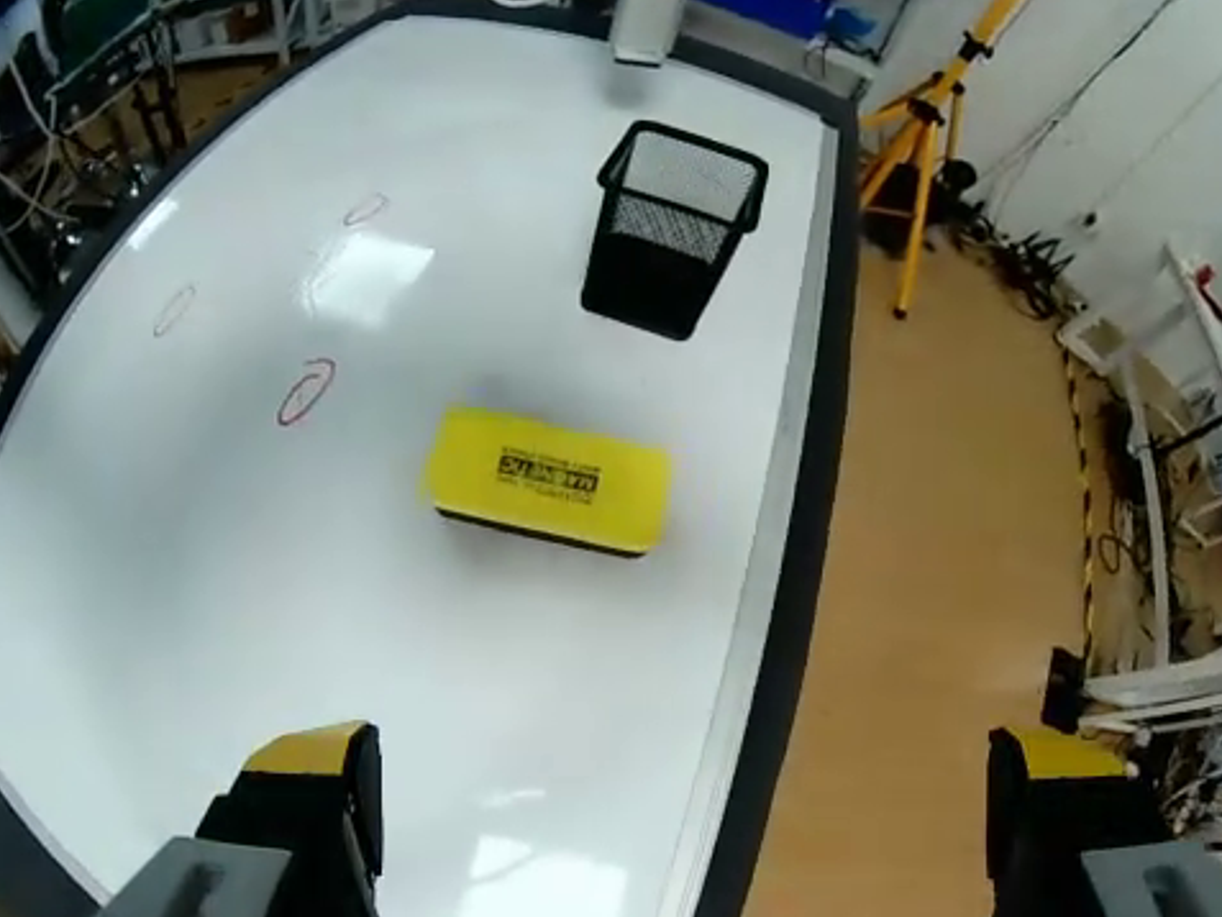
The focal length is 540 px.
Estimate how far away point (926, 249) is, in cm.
178.2
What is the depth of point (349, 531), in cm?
22.5
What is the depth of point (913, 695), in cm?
114.2
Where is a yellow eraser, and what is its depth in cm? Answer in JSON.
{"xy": [503, 470], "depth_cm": 23.1}
